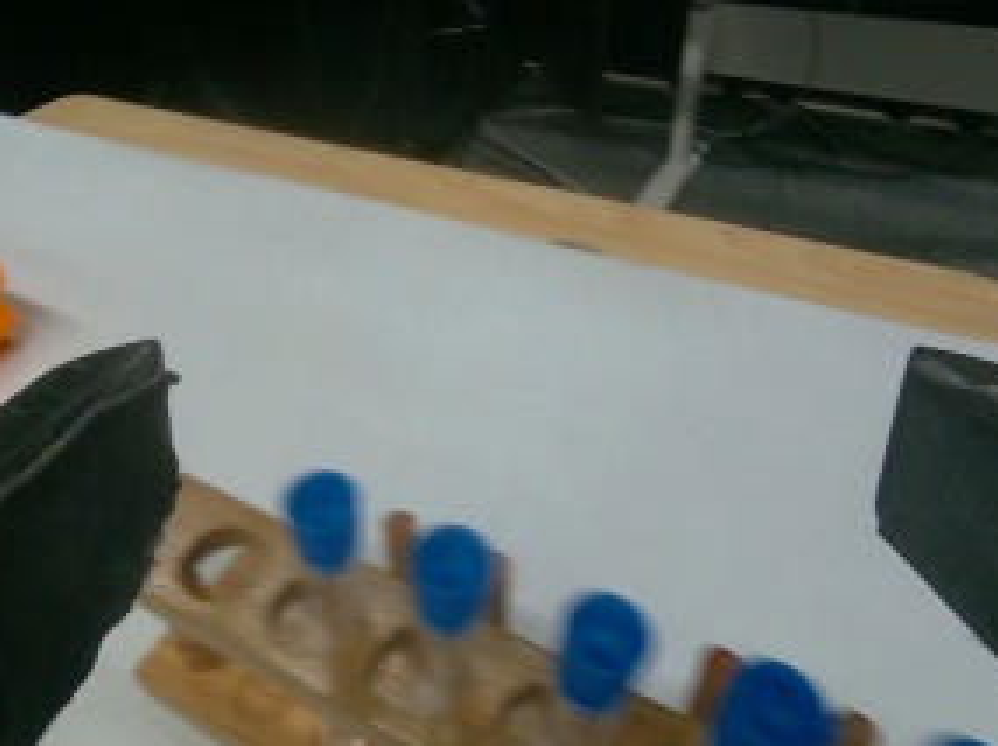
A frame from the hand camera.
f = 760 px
Query: how wide would u say the blue cap @ (604, 639) is
Result: 0.012 metres
Query: How long is it, the blue cap @ (604, 639)?
Result: 0.020 metres
Query: depth of the blue cap @ (604, 639)
Result: 0.132 metres
